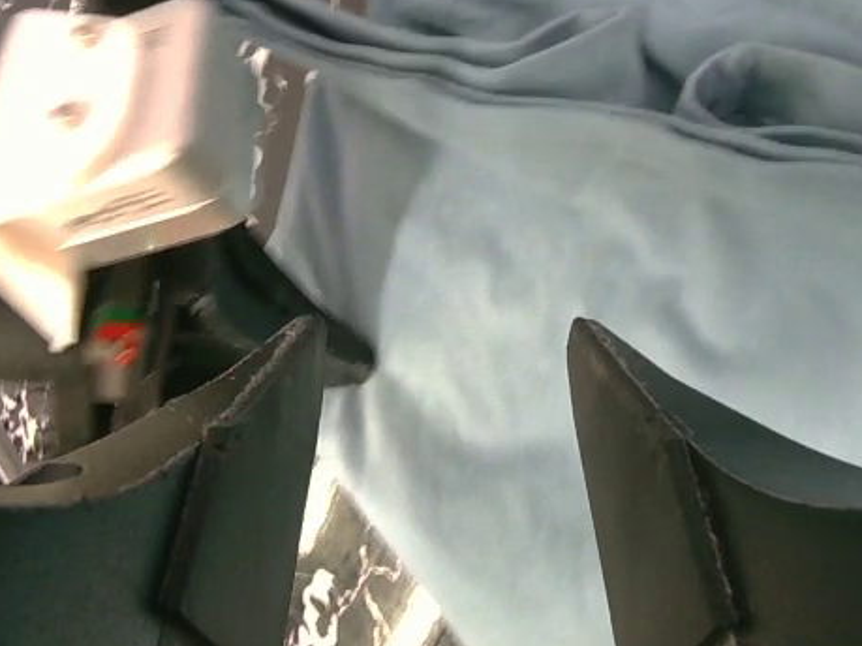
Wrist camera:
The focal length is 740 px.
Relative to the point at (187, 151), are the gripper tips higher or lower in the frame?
Lower.
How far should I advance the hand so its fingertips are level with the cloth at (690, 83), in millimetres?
Approximately 62 millimeters.
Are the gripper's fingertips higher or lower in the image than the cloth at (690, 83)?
Lower.
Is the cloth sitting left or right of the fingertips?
Right.
